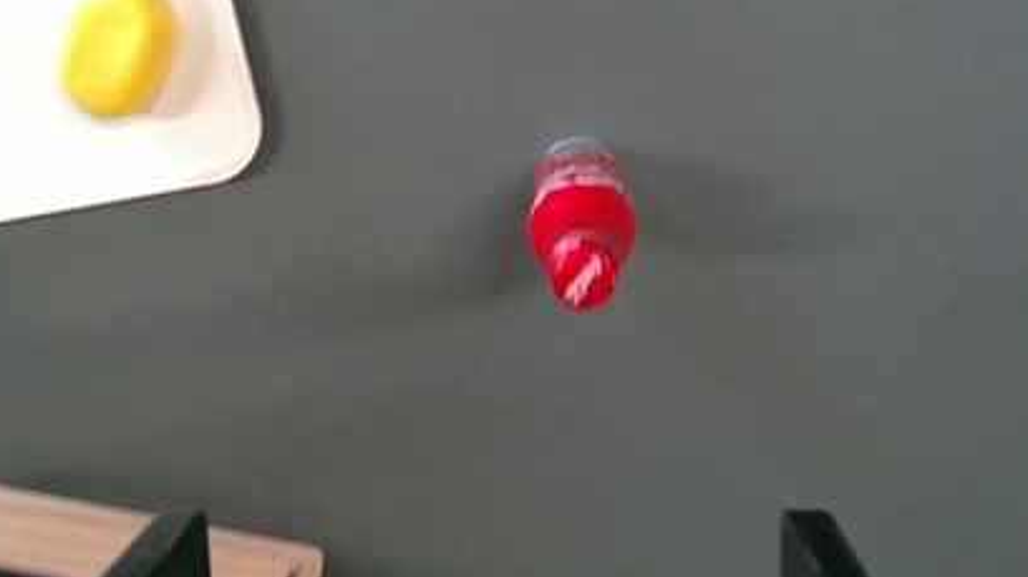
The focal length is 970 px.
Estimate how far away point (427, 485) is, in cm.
61.3
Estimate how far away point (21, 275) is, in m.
0.584
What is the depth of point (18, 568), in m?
0.543
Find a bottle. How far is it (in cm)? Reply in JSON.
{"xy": [580, 217], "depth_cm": 42.3}
